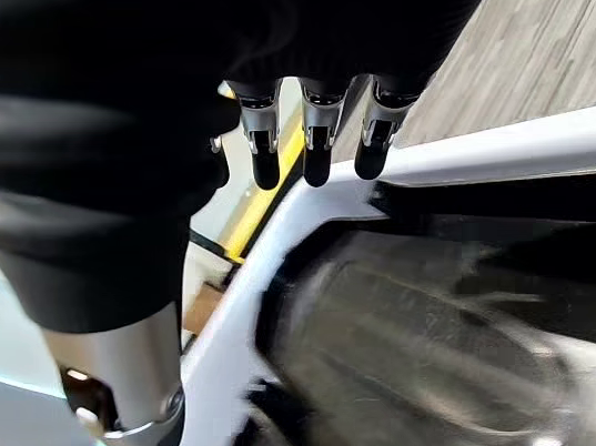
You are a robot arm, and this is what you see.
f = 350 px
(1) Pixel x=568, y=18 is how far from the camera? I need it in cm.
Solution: 55.6 centimetres.
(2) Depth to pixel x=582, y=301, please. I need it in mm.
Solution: 148 millimetres.
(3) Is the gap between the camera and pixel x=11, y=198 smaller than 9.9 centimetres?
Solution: Yes.
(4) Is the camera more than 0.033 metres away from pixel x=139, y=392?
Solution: Yes.
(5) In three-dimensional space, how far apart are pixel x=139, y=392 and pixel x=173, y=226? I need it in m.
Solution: 0.039 metres.
